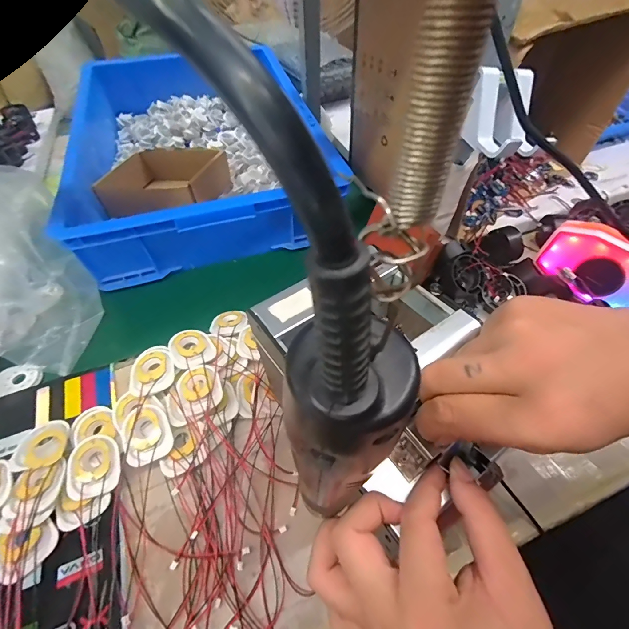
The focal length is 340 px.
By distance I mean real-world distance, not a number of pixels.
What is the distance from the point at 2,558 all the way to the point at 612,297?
2.316 ft

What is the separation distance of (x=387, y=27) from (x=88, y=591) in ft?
2.241

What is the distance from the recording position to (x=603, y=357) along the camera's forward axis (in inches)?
6.87

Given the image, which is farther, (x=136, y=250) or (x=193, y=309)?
(x=193, y=309)

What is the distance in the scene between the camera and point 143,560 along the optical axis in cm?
31.3

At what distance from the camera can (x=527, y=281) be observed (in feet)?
1.489

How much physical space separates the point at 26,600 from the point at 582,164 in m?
0.953

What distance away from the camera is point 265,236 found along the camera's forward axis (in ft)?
1.847

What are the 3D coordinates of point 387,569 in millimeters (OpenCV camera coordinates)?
(40, 140, 189)

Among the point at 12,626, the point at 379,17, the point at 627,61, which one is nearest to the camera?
the point at 12,626

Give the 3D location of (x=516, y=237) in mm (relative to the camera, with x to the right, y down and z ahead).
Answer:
(286, -109, 487)

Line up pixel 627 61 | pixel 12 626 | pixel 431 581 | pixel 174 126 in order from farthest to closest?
pixel 174 126
pixel 627 61
pixel 12 626
pixel 431 581

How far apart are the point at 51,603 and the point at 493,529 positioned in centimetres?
36.1

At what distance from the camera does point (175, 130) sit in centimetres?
75.9

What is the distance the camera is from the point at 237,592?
291mm

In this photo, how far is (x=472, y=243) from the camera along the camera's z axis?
506 mm

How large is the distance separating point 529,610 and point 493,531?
0.120ft

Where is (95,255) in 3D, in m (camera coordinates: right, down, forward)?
(-0.302, -0.081, 0.474)

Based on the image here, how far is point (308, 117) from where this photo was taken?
1.997 feet

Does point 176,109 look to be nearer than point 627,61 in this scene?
No

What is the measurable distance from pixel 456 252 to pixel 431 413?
0.348 metres

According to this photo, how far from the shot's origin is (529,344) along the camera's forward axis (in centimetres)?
17.9

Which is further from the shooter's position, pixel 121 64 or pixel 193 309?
pixel 121 64
